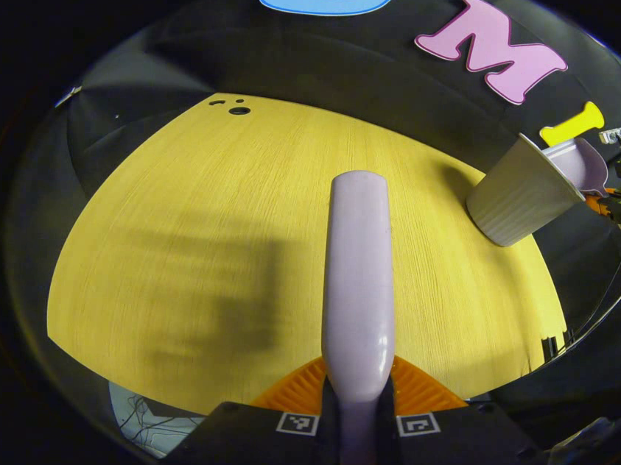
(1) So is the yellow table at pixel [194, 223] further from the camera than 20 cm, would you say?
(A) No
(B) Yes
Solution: (B)
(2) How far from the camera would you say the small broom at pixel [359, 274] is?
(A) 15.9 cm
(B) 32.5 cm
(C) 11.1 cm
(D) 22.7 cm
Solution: (C)
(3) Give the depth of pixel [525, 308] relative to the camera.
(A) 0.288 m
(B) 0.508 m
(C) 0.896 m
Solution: (A)
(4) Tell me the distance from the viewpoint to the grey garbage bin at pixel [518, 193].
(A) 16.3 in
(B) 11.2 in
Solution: (B)
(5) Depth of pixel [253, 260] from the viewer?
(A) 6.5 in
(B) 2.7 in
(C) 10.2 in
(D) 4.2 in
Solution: (C)
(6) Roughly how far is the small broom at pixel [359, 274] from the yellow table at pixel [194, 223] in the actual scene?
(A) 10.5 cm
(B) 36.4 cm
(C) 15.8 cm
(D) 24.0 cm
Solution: (D)
